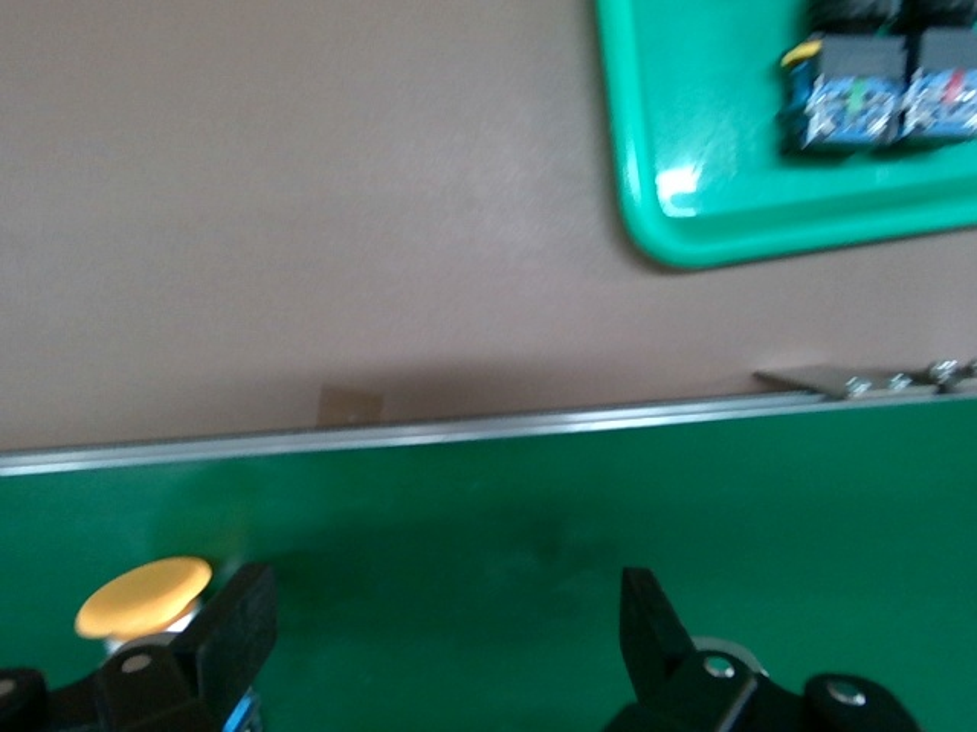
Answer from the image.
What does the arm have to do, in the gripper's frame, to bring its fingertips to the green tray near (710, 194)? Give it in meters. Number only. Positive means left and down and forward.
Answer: -0.108, -0.125, 0.110
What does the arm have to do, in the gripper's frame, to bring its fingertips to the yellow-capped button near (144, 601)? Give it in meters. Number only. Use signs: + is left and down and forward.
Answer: 0.102, 0.019, 0.025
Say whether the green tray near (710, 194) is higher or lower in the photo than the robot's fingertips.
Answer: higher
